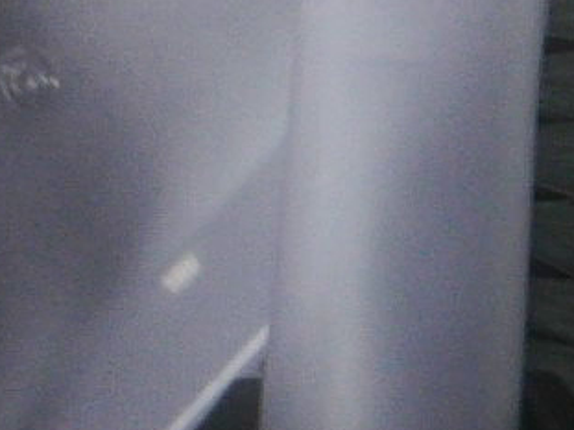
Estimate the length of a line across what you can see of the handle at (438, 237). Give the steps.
Real span ≈ 2.7 cm
Edges: (282, 228), (529, 243)
Span in the image = √((529 - 282)² + (243 - 228)²) = 247 px
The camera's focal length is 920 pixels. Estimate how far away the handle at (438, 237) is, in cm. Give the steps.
Distance = focal length × real span / span in the image = 920 × 2.7 / 247 = 10.1 cm
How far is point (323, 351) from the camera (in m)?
0.09
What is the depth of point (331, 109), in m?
0.10
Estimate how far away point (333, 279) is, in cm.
9.5
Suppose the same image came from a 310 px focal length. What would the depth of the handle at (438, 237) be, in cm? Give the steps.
Distance = focal length × real span / span in the image = 310 × 2.7 / 247 = 3.4 cm
